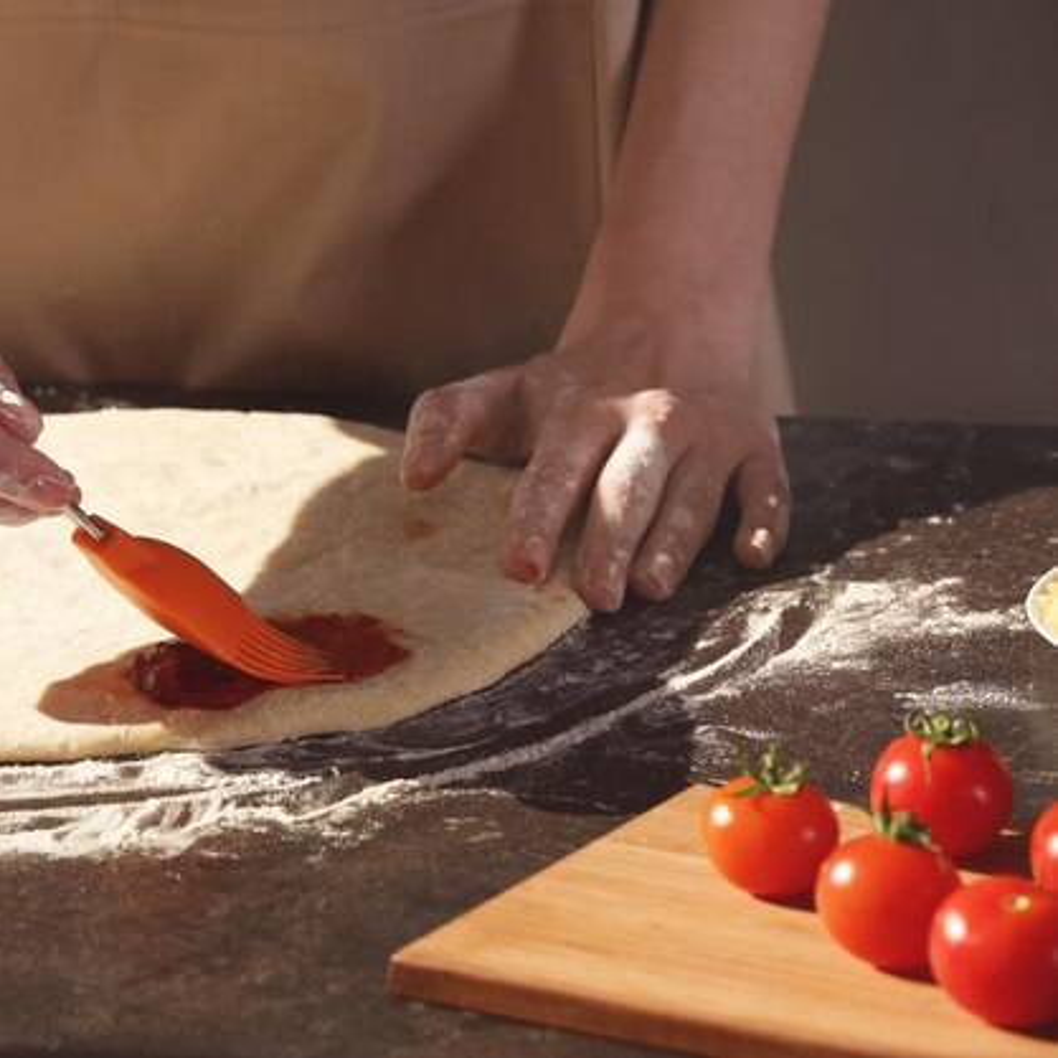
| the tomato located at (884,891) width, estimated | 4.2 cm |
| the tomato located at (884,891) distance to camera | 96.2 cm |
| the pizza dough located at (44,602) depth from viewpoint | 130.4 cm |
